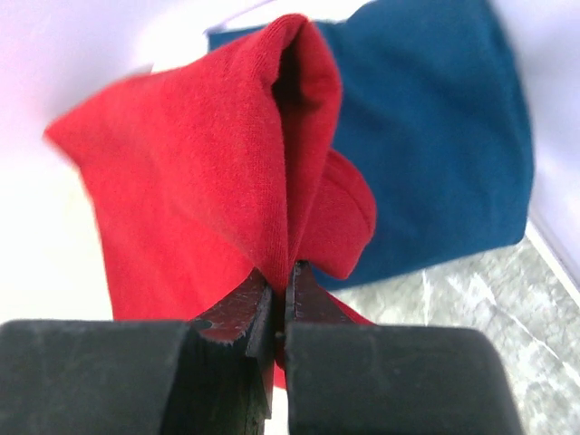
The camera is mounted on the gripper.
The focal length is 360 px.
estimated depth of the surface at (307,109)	13.8 cm
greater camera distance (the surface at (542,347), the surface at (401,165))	the surface at (542,347)
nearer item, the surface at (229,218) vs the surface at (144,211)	the surface at (229,218)
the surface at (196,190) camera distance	13.3 cm
